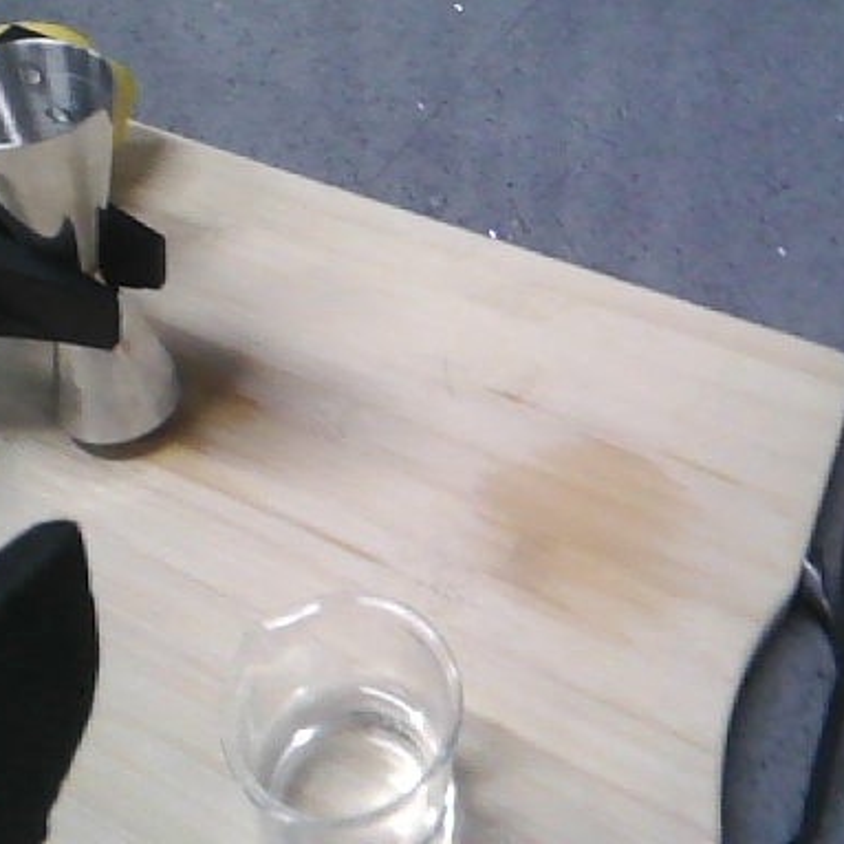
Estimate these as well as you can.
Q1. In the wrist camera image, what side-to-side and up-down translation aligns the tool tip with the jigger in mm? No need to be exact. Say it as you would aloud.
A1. one hundred eighteen millimetres to the left / sixteen millimetres up

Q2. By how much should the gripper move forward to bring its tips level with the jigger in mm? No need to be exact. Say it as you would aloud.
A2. one hundred ninety millimetres

